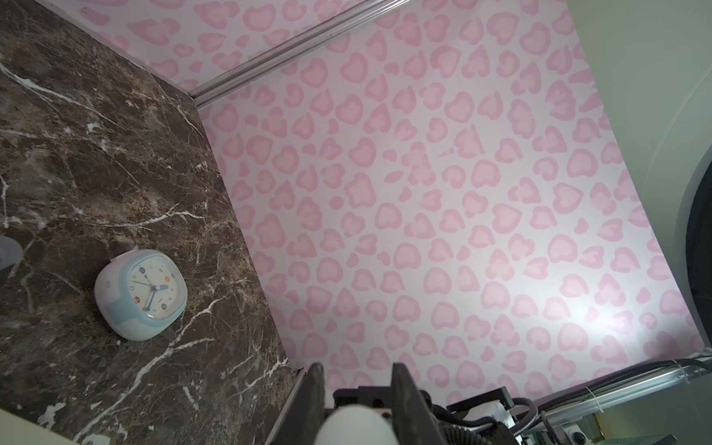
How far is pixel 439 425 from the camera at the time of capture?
0.817 ft

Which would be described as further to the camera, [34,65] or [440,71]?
[440,71]

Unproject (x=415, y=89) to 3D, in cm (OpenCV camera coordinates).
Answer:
(15.1, -31.6, 69.4)

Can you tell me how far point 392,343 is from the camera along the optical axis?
2.334ft

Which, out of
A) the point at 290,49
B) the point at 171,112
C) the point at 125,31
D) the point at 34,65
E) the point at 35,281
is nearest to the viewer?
the point at 35,281

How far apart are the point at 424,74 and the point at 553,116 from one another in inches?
13.11

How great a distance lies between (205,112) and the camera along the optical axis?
73.3 cm

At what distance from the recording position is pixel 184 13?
0.510 meters

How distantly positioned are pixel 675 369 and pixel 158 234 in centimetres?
110.1

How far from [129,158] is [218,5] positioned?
0.325 meters

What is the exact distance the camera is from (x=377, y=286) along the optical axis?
714mm

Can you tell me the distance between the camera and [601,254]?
66.9 cm

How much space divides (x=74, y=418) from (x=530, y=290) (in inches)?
32.39

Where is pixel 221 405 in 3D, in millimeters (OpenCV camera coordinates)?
(-209, 267, 424)

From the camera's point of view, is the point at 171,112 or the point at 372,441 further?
the point at 171,112

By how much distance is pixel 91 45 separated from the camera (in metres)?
0.431

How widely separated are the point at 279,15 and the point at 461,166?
53.5 cm

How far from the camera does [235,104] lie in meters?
0.728

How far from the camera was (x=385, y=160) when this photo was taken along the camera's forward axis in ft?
2.314

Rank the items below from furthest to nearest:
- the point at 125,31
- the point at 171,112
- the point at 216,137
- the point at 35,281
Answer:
the point at 216,137 > the point at 171,112 > the point at 125,31 > the point at 35,281

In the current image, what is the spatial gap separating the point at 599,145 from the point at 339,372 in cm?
85.1

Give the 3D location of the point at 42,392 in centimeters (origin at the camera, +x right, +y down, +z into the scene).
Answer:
(-27.9, 14.2, 24.1)

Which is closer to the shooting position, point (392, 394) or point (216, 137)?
point (392, 394)
